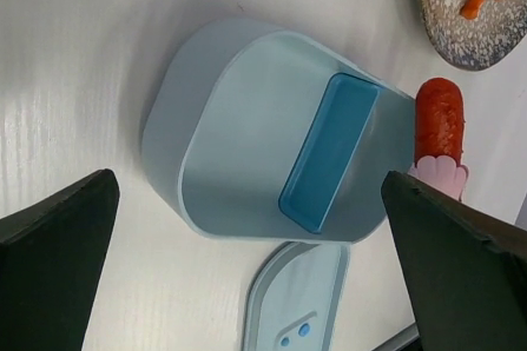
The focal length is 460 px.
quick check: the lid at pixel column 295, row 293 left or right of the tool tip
right
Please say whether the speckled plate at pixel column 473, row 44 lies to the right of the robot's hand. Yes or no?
Yes.
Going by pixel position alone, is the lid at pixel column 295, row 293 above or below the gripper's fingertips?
Below.
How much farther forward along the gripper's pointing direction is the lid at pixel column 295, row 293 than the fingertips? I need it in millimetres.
46
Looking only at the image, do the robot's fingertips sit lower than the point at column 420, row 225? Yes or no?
No.
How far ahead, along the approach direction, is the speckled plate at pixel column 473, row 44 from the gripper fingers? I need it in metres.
0.211
